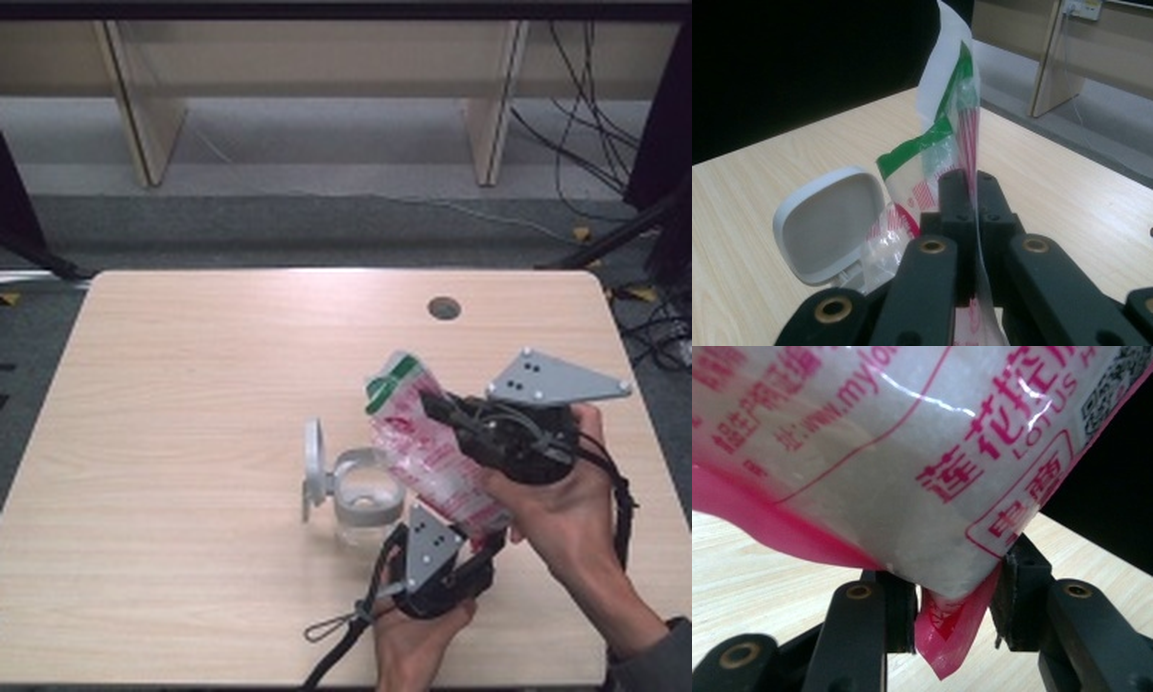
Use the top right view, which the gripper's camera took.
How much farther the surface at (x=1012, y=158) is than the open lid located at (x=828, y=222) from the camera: 30.1 cm.
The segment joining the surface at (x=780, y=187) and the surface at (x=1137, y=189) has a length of 52.2 cm.
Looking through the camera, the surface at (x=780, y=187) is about 45.0 cm away.
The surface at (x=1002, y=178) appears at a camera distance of 46.9 cm.
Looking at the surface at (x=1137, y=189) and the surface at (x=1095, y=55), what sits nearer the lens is the surface at (x=1137, y=189).
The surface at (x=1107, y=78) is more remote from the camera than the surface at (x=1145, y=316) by 146.0 cm.
